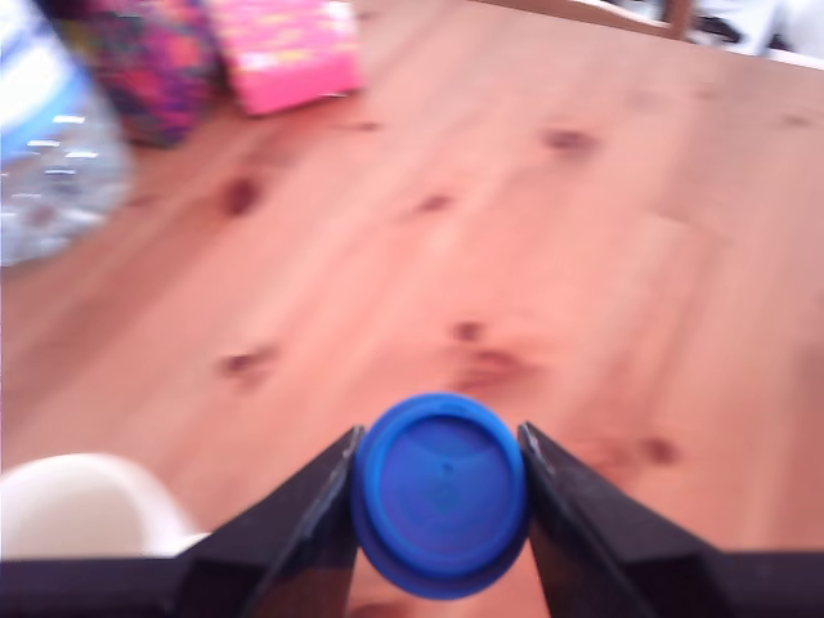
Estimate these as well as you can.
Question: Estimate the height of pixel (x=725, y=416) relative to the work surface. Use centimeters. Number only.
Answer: 0.0

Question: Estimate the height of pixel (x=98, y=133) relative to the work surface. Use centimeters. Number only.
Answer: 4.9

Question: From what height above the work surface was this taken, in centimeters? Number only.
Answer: 26.2

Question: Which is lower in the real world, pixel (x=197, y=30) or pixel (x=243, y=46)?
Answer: pixel (x=243, y=46)

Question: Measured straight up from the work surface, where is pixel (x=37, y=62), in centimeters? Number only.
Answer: 10.6

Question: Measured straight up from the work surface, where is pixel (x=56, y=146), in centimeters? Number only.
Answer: 6.4

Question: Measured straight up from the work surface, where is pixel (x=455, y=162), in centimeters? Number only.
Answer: 0.0

